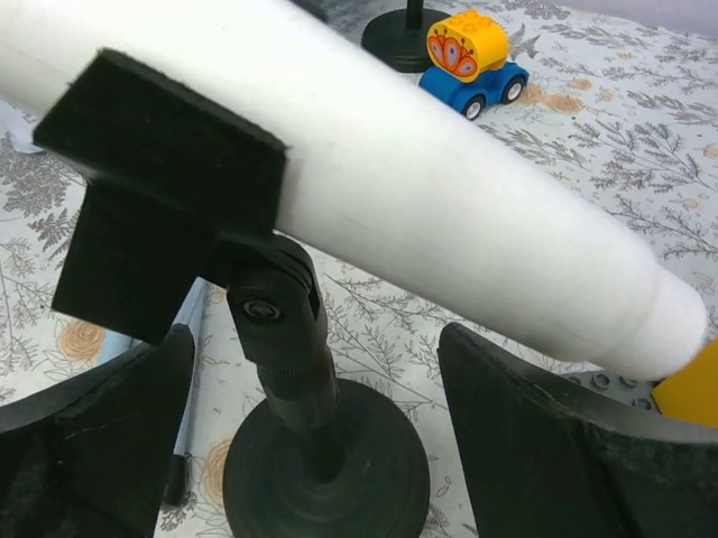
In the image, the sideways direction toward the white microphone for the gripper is right.
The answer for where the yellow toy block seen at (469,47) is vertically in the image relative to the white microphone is up.
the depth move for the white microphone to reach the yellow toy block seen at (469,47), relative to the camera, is farther
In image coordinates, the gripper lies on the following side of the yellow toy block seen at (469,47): left.
